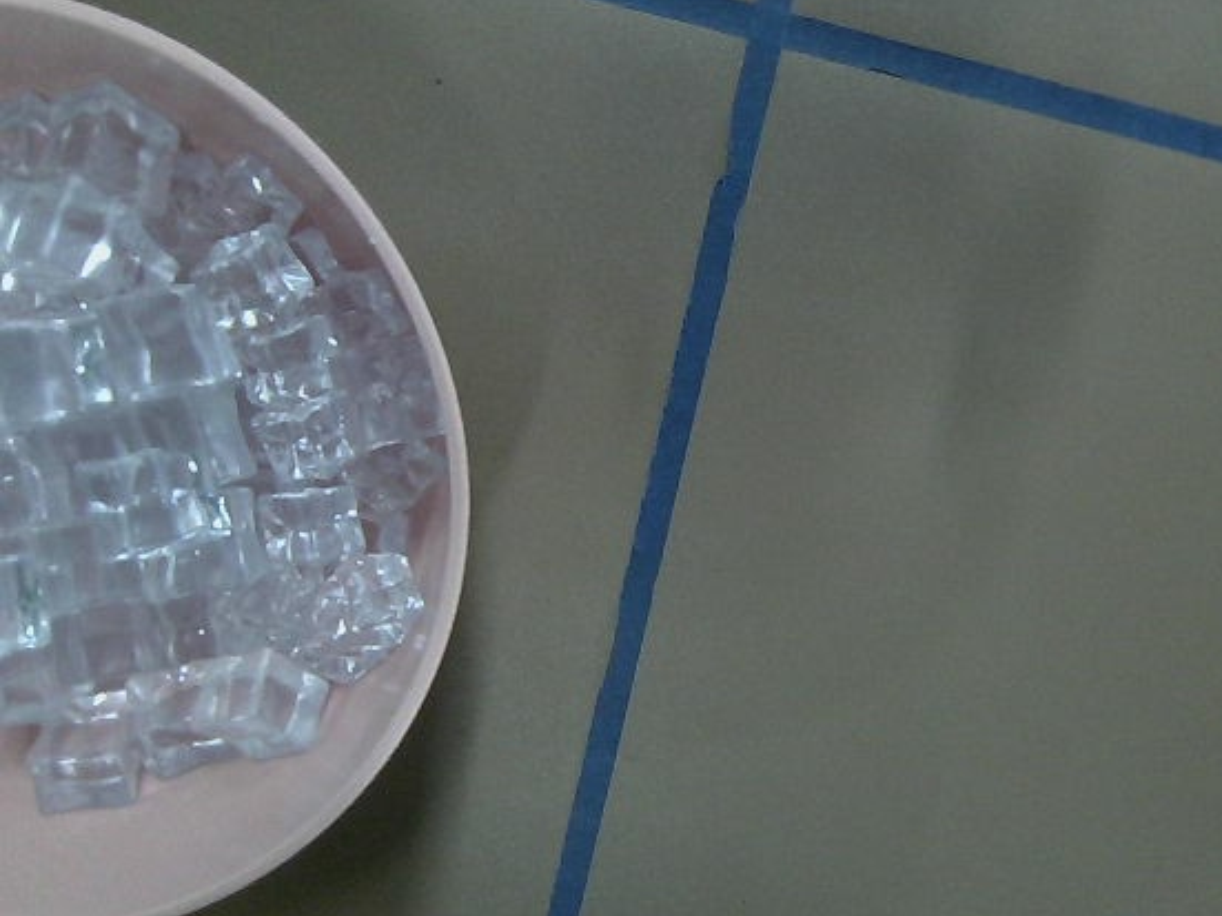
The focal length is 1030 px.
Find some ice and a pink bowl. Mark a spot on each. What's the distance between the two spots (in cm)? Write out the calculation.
Ice: at (307, 524), depth ≈ 26.2 cm
Pink bowl: at (85, 874), depth ≈ 24.4 cm
Offset in the image plane ≈ 9.5 cm
Depth offset = 26.2 − 24.4 = 1.8 cm
Straight-line distance = √(offset in the image plane² + depth offset²) = √(9.5² + 1.8²) = 9.7 cm
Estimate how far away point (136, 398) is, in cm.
24.6
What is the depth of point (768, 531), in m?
0.319
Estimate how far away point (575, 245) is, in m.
0.303
